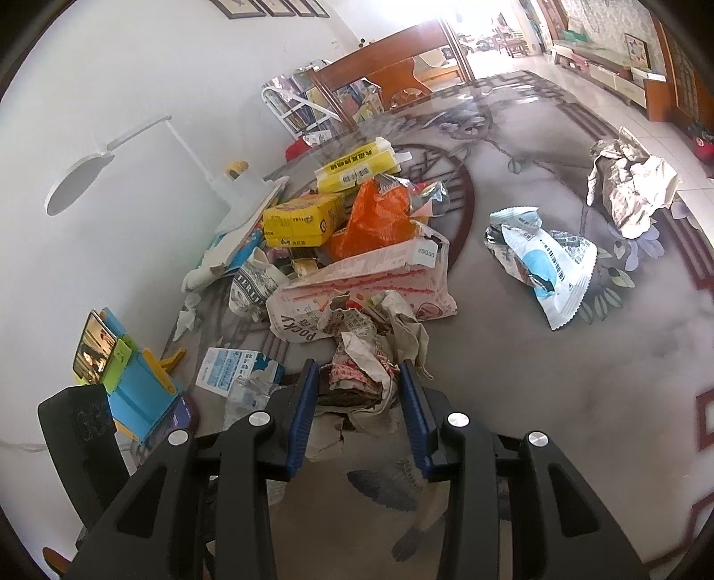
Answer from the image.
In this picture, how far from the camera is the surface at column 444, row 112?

The depth is 41.0cm.

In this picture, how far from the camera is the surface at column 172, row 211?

The depth is 57.2cm.

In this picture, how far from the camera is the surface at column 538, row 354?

The depth is 14.3cm.

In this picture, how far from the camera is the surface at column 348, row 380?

The depth is 10.2cm.

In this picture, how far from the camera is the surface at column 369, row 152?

The depth is 34.3cm.

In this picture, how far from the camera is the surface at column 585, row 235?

The depth is 15.8cm.

